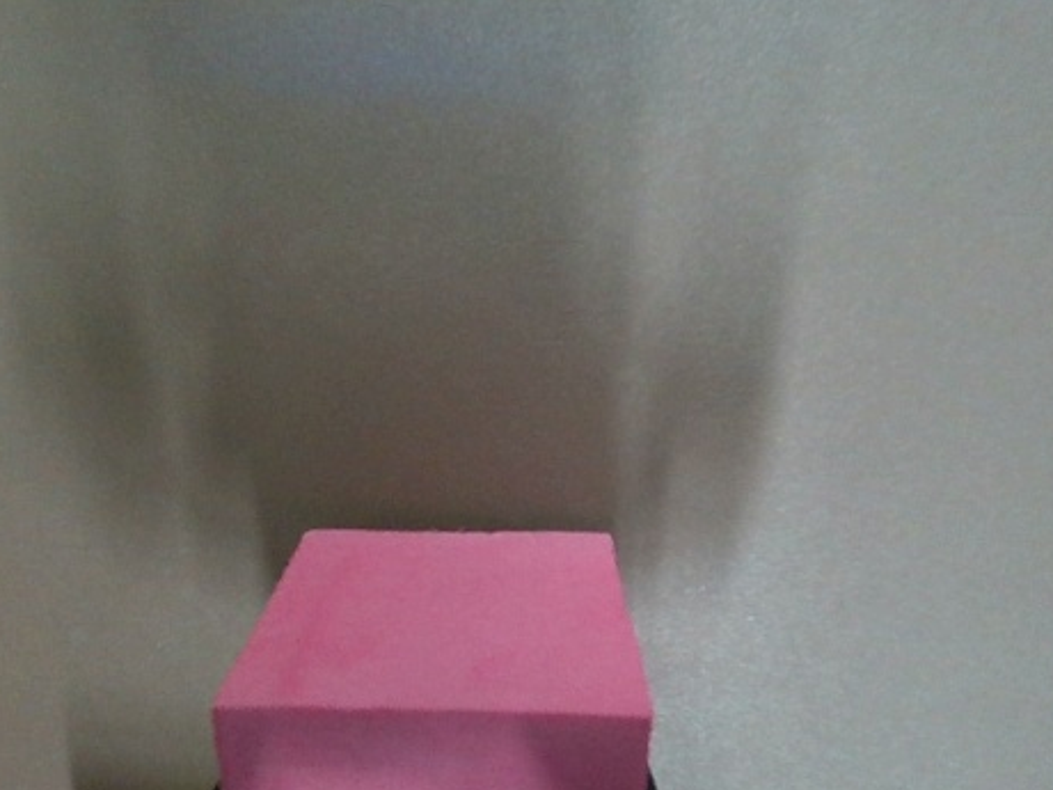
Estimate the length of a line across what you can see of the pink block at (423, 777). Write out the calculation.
True size: about 5.6 cm
Endpoints: (223, 777), (644, 777)
Apparent size = 644 - 223 = 421 px
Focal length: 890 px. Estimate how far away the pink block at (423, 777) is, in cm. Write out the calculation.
Depth = focal length * true size / apparent size = 890 * 5.6 / 421 = 11.8 cm
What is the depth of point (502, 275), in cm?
16.4
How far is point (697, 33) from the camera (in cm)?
15.0
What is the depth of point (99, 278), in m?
0.170
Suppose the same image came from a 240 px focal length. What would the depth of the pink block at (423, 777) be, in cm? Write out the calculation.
Depth = focal length * true size / apparent size = 240 * 5.6 / 421 = 3.2 cm
